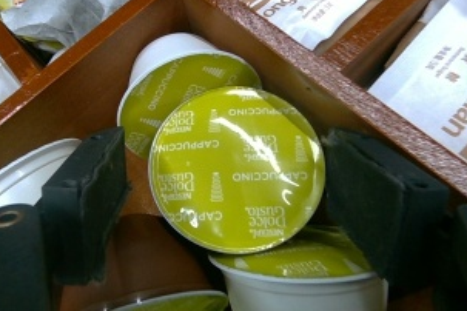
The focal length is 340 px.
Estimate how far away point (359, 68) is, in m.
0.10
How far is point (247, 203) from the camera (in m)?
0.10
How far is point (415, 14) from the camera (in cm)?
10.7
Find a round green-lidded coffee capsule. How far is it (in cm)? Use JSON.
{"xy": [236, 168], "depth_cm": 9.9}
